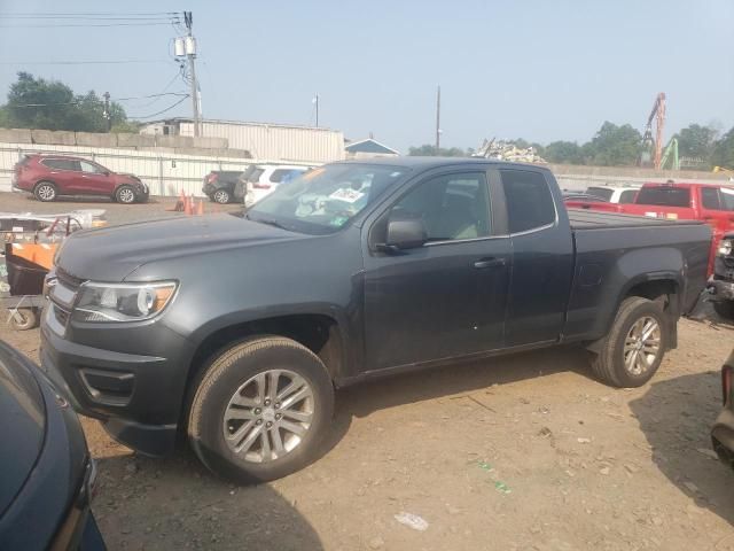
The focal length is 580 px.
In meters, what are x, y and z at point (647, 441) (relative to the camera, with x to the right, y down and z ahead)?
(1.96, 1.16, 4.06)

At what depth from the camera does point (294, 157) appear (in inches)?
1527

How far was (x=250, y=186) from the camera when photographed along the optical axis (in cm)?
1898

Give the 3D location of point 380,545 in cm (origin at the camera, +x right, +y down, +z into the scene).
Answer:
(6, 131, 283)

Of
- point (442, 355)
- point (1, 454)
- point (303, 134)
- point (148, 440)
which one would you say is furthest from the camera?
point (303, 134)

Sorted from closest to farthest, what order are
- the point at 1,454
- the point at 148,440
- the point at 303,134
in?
the point at 1,454 → the point at 148,440 → the point at 303,134

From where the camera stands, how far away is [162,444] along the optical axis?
9.84ft

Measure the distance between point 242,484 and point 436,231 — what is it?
6.42ft

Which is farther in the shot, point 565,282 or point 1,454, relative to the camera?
point 565,282

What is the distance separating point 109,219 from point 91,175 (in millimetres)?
6124

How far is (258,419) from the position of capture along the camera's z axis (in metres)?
3.24

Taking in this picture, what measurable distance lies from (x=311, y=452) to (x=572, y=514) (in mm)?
1488

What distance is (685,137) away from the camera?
73000 mm

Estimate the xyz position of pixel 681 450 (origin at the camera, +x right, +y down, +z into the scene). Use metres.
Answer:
(2.14, 1.19, 3.96)

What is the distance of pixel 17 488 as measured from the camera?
145 cm

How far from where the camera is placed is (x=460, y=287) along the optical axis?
151 inches

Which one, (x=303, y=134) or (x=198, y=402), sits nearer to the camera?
(x=198, y=402)

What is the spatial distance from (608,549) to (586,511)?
12.1 inches

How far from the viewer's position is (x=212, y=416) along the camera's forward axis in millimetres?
3053

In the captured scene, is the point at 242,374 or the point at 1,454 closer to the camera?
the point at 1,454

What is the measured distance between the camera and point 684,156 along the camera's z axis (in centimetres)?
6919

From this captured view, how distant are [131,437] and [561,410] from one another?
310 cm

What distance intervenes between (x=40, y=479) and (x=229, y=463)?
1.67 metres
